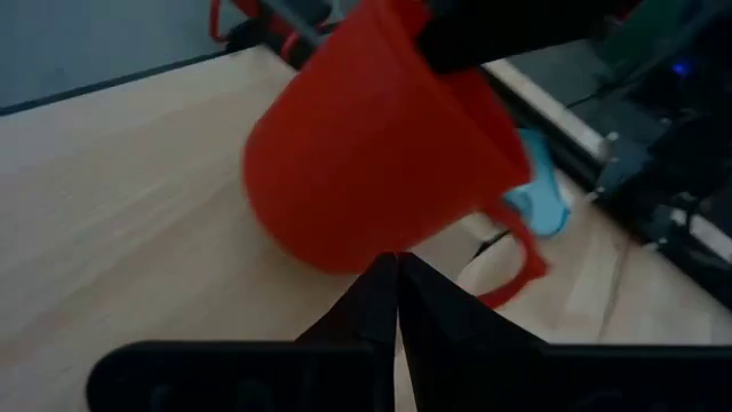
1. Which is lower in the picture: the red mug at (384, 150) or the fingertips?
The fingertips are lower in the picture.
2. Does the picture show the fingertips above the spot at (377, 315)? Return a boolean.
True.
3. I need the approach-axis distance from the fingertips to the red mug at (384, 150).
That'd be 2.3 centimeters.
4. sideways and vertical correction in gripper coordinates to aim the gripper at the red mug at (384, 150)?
Shift 0.5 centimeters to the left and 3.2 centimeters up.
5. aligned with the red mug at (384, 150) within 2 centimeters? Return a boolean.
false
